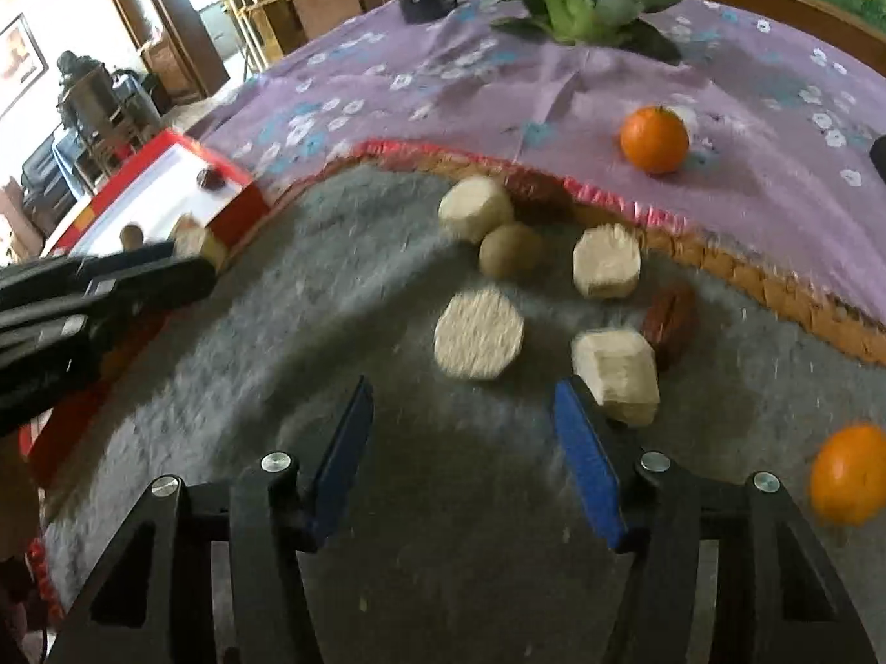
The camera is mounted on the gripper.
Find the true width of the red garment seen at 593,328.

I don't see a red garment.

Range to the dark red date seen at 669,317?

114 millimeters

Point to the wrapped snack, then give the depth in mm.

There isn't a wrapped snack in this view.

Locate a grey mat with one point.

387,470

